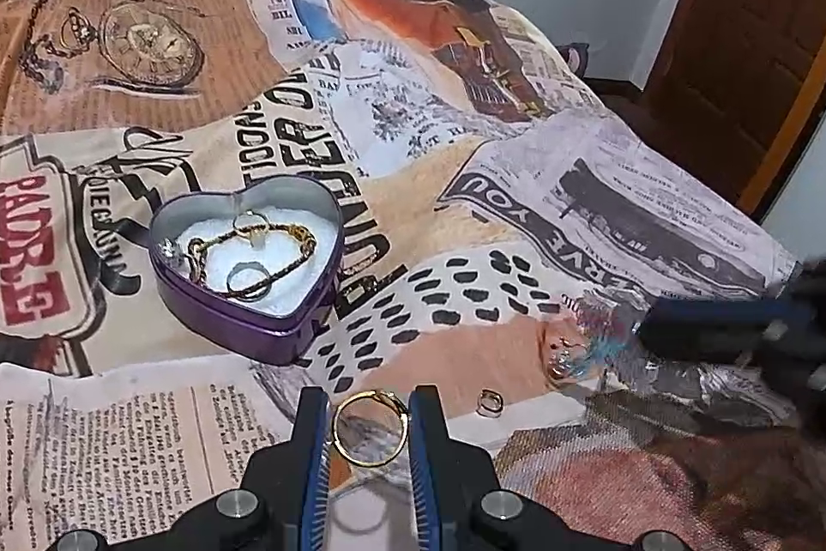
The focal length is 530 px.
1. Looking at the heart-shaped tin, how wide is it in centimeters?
about 9.0 cm
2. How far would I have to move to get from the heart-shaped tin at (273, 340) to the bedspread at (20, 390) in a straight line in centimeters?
about 12.4 cm
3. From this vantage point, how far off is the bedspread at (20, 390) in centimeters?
about 19.7 cm
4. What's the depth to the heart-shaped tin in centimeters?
about 23.5 cm
